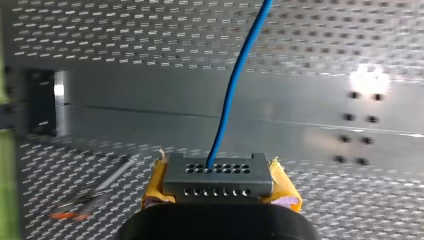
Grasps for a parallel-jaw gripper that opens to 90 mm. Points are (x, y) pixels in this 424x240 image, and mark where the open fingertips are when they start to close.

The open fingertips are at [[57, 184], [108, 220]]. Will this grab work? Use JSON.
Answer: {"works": true}

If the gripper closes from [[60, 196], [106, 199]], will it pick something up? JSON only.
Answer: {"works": true}

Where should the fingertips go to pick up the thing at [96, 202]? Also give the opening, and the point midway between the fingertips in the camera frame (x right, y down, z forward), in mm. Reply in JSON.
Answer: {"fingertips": [[54, 200], [113, 202]], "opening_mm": 69, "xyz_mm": [-144, 81, 336]}

